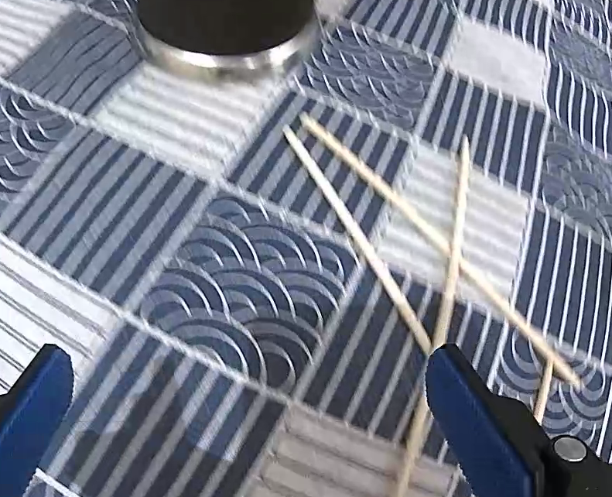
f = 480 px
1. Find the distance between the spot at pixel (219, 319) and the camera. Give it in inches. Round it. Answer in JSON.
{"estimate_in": 7}
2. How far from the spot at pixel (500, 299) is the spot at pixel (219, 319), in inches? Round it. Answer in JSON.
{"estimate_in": 5}
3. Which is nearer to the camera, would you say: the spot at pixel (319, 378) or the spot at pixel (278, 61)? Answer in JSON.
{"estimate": "spot at pixel (319, 378)"}
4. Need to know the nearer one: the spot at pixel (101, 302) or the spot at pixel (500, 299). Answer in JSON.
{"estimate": "spot at pixel (101, 302)"}
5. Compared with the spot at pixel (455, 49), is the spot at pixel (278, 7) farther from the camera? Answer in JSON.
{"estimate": false}
